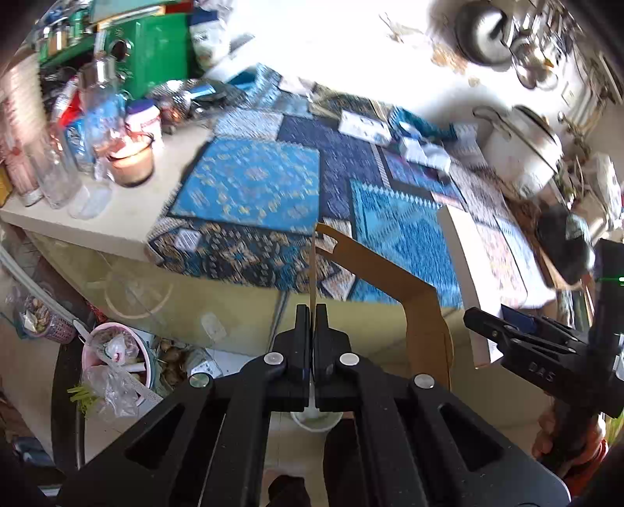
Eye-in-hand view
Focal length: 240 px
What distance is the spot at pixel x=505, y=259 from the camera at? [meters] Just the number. 0.364
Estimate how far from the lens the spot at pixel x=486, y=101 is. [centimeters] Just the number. 50.5
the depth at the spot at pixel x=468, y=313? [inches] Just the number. 6.5
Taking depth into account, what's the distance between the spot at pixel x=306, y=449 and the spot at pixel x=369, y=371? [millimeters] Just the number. 922
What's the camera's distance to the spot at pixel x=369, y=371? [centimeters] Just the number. 6.9
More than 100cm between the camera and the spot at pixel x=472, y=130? no
